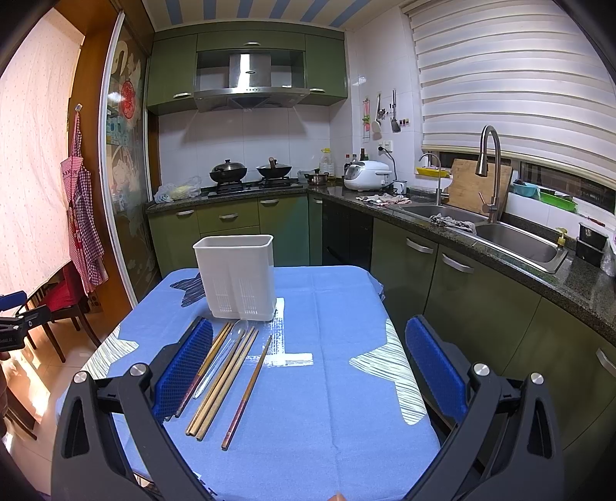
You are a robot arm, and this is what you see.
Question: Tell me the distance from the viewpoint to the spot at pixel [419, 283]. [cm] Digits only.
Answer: 82.8

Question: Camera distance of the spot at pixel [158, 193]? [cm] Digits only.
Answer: 166.1

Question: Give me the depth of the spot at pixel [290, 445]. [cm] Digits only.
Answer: 21.3

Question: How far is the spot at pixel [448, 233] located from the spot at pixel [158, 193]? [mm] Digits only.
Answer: 2010

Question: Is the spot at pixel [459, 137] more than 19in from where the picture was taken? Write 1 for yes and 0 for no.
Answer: 1

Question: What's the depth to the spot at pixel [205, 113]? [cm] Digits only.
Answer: 179.8

